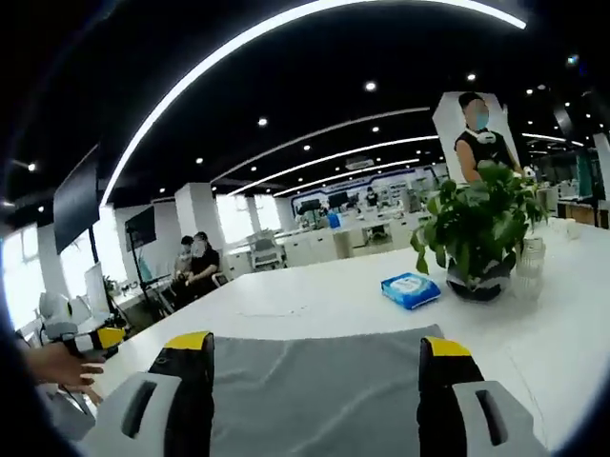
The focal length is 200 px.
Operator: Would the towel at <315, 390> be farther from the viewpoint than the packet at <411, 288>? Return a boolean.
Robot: False
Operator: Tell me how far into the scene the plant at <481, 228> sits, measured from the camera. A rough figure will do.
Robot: 290 mm.
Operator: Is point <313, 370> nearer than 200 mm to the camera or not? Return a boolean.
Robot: False
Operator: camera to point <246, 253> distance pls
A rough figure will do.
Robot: 3097 mm.
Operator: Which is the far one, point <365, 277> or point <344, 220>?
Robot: Point <344, 220>.
